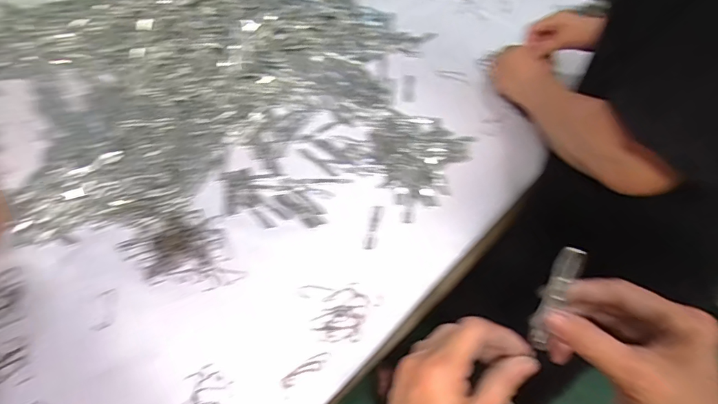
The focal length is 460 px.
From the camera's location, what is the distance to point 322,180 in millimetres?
608

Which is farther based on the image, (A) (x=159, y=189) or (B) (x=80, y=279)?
(A) (x=159, y=189)

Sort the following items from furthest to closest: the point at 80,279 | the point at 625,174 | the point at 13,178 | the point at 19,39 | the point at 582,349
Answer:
the point at 19,39 > the point at 13,178 > the point at 80,279 > the point at 625,174 > the point at 582,349

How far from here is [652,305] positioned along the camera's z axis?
0.262m

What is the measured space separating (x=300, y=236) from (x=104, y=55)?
0.436m

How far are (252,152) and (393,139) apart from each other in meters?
0.201

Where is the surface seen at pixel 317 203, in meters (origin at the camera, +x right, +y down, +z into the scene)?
(-0.053, 0.001, 0.581)

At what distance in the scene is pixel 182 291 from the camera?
1.625ft

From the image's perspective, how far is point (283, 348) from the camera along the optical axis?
467 mm

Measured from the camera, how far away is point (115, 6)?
73.9 centimetres

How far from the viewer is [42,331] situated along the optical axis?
45.5 centimetres

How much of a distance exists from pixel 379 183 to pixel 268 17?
1.118 feet

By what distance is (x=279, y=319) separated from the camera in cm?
48.8

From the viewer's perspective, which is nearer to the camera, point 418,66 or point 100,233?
point 100,233

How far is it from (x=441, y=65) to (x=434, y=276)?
41.1 centimetres

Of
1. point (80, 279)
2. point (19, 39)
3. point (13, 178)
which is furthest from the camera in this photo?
point (19, 39)

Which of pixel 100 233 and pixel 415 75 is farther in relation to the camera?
pixel 415 75

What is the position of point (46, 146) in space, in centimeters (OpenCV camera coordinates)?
(-40.7, -7.3, 59.5)

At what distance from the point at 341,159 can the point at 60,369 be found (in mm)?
393

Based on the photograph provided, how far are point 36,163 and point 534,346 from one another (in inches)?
23.90

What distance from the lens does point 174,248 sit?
1.716 ft

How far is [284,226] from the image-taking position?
0.558 m

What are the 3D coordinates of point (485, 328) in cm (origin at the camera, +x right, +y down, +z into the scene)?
(7.9, 7.9, 28.6)
